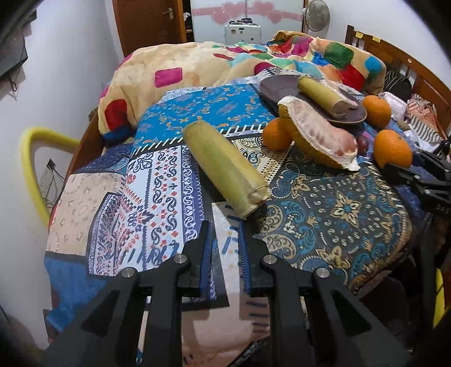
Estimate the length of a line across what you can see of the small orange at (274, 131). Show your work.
True span ≈ 3.2 cm
Endpoints: (271, 120), (280, 150)
Apparent span = √((280 − 271)² + (150 − 120)²) = 31 px
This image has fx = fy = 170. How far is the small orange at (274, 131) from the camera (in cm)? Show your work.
Distance from the camera = focal length × true span ÷ apparent span = 170 × 3.2 ÷ 31 = 17.5 cm
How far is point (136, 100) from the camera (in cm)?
46.8
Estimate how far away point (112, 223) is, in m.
0.24
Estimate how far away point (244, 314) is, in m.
0.09
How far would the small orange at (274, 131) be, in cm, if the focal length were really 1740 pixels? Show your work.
Distance from the camera = focal length × true span ÷ apparent span = 1740 × 3.2 ÷ 31 = 179.6 cm
